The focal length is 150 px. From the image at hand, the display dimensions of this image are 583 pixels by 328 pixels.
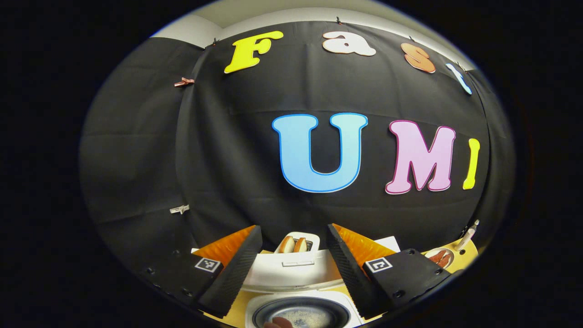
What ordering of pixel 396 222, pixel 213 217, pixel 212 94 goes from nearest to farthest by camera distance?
pixel 396 222 < pixel 212 94 < pixel 213 217

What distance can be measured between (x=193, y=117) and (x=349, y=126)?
68.1 centimetres

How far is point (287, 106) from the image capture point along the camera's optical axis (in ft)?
1.519

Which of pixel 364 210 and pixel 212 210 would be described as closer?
pixel 364 210

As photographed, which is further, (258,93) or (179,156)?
(179,156)

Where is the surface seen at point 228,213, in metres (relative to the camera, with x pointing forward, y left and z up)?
(0.575, 0.277, -0.235)

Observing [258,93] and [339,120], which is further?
[258,93]

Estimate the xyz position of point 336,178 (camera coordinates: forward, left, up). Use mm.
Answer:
(458, -151, -45)

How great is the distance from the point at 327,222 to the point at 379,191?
225 mm

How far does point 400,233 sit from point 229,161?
0.776 m

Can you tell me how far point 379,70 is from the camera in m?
0.358

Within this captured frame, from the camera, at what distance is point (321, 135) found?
1.482 feet

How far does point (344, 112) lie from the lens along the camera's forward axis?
0.424m

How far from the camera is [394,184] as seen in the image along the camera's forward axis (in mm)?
411

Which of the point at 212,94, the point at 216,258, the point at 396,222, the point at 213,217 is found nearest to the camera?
the point at 216,258

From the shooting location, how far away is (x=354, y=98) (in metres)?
0.407

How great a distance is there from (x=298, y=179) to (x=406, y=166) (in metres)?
0.394

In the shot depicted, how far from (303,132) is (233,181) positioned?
34.6cm

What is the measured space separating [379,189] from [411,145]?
21.7cm

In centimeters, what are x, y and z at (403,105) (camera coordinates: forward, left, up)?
(36.2, -41.1, 25.1)

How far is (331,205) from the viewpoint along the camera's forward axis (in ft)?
1.568

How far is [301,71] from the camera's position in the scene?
0.431 m

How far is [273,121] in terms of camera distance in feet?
1.575
